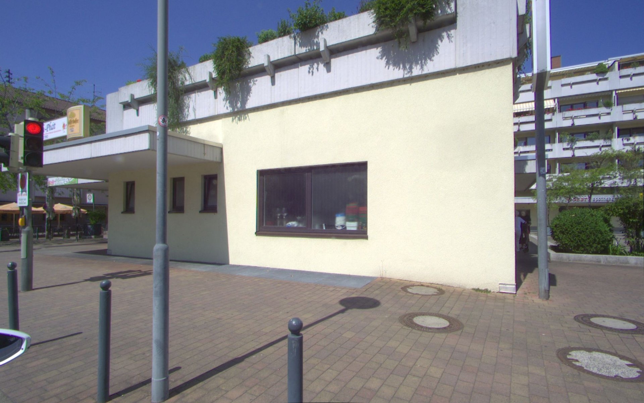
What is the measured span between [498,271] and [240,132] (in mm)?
6624

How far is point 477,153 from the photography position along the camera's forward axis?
593 centimetres

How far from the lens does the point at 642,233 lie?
9.90m

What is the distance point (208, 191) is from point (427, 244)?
240 inches

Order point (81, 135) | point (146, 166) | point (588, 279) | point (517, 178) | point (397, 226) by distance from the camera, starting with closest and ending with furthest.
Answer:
point (517, 178)
point (397, 226)
point (588, 279)
point (81, 135)
point (146, 166)

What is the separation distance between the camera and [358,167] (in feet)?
23.3

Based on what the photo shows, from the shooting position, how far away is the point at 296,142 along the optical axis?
774cm

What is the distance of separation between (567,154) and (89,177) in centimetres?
3567

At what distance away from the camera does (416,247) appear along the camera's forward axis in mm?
6358

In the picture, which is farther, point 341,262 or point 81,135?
point 81,135

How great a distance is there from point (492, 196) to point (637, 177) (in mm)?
25820

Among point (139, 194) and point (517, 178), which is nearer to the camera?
point (517, 178)

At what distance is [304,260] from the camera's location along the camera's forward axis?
24.8 feet

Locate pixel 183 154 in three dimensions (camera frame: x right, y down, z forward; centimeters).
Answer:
(-326, -120, 775)

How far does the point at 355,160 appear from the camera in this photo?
7.00 metres

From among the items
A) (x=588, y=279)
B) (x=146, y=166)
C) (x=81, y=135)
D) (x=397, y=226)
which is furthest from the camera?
(x=146, y=166)

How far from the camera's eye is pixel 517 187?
5611 mm

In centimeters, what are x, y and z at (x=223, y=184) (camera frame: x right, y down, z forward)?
(-264, -61, 881)

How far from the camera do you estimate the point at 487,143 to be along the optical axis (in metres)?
5.85

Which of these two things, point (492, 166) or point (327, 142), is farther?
point (327, 142)

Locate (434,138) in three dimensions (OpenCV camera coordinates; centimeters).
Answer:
(213, -127, 628)

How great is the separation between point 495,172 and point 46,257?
1265 centimetres

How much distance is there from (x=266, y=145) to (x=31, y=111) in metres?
4.49
